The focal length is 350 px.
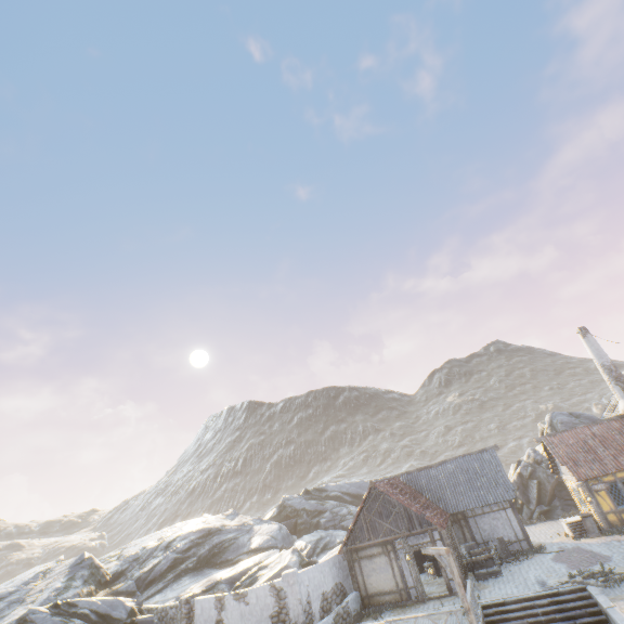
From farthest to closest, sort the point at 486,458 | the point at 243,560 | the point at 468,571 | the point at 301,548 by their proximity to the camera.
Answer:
the point at 301,548
the point at 243,560
the point at 486,458
the point at 468,571

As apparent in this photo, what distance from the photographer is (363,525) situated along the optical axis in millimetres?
19944

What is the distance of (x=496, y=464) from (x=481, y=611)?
10737 mm

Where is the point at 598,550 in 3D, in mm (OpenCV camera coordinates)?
(14978, 12573, 17992)

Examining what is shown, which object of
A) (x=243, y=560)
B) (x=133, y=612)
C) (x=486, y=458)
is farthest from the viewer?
(x=243, y=560)

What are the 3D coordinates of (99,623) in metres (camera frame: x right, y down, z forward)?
(-10.63, 15.62, 17.13)

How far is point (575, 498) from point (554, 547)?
5.13 metres

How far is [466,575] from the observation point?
1917 centimetres

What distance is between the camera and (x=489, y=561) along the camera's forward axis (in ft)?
65.2

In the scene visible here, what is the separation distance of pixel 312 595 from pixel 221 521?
19.2 metres

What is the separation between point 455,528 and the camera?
22.8 m

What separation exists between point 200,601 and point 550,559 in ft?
61.4

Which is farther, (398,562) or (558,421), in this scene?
(558,421)

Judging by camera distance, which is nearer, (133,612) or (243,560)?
(133,612)

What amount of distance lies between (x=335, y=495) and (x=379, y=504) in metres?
21.3

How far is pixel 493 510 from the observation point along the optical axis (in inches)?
880

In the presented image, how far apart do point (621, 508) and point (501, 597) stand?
1095cm

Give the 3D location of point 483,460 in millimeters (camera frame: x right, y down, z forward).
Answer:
(12145, 10654, 24419)

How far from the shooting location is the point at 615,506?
67.2ft

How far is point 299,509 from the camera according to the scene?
121 feet

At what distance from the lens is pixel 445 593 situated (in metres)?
17.7

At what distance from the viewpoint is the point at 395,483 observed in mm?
23375

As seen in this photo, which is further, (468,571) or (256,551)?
(256,551)
